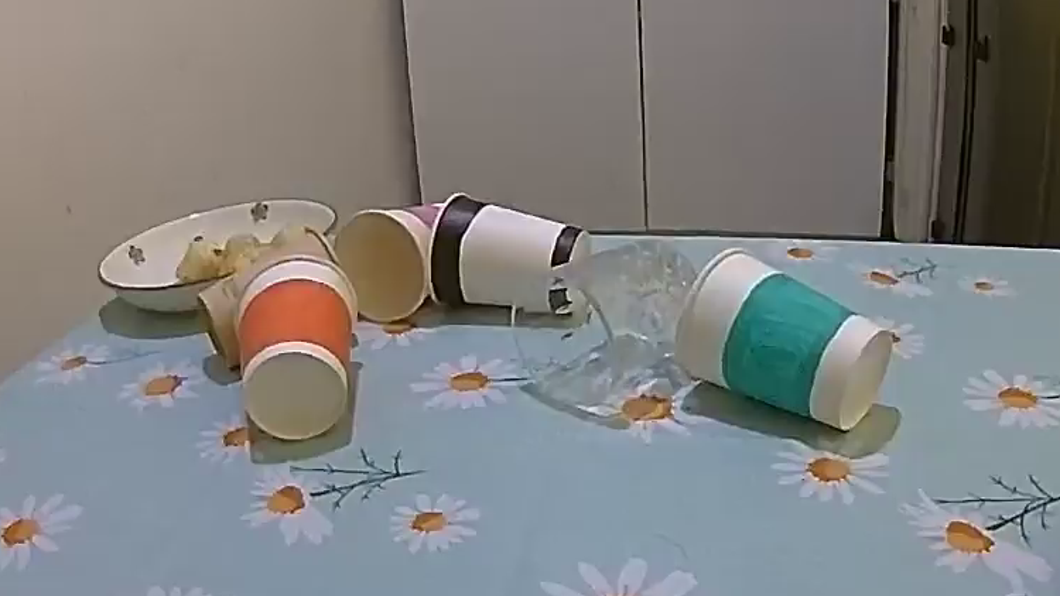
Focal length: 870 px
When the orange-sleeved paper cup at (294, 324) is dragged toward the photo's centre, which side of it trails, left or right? Left
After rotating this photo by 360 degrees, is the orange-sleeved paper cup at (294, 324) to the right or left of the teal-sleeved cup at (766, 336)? Left
